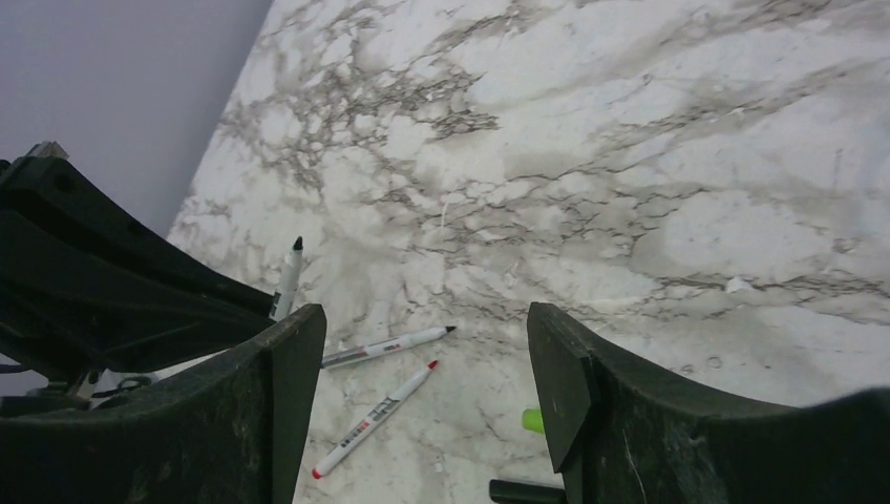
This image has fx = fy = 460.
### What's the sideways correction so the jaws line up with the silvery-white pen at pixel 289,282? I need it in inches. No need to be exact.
Left by 3 inches.

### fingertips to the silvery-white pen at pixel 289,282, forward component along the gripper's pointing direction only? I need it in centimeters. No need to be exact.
6 centimeters.

